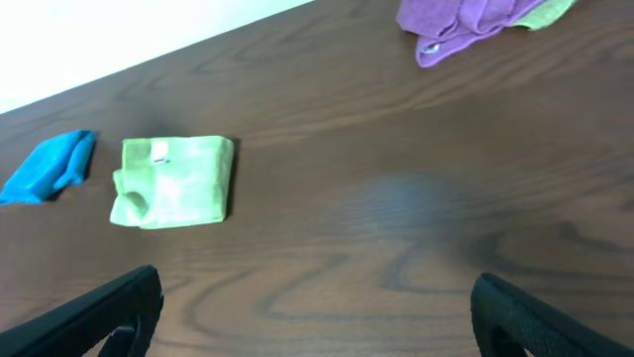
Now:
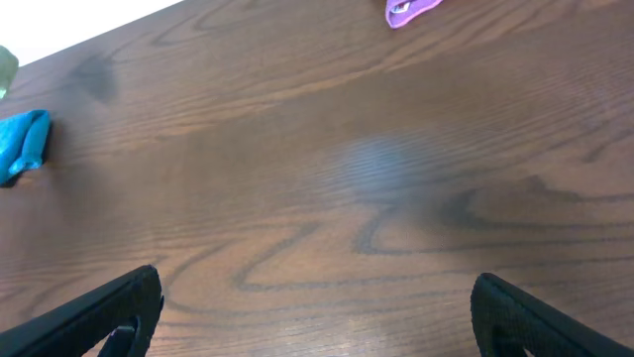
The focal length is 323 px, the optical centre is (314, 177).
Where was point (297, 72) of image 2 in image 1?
[329, 106]
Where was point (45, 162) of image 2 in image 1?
[86, 178]
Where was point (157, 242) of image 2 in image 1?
[186, 263]
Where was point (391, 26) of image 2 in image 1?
[421, 65]
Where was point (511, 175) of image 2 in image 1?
[542, 219]
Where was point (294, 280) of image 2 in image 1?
[319, 311]
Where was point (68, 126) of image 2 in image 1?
[110, 144]
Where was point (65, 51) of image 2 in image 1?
[112, 75]
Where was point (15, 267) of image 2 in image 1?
[52, 277]
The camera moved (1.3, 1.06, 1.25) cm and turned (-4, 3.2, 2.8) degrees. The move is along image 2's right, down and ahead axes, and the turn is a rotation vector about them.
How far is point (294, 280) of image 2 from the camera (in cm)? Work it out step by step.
In image 1: (319, 311)
Lens distortion: small
With the camera's turn undone = (319, 311) rotated by (4, -3.2, -2.8) degrees = (307, 285)
Parallax in x = 307 - 294 = 13 px
Pixels from centre = 307 - 314 = -7 px
Depth = (focal length · move right - pixels from centre · move ahead) / parallax = (323 · 1.3 - (-7) · 1.25) / 13 = (419.9 - (-8.75)) / 13 = 428.65 / 13 = 33.0 cm
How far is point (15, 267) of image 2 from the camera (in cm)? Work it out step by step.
In image 1: (52, 277)
Lens distortion: small
With the camera's turn undone = (52, 277) rotated by (4, -3.2, -2.8) degrees = (32, 270)
Parallax in x = 32 - 15 = 17 px
Pixels from centre = 32 - 314 = -282 px
Depth = (focal length · move right - pixels from centre · move ahead) / parallax = (323 · 1.3 - (-282) · 1.25) / 17 = (419.9 - (-352.5)) / 17 = 772.4 / 17 = 45.4 cm
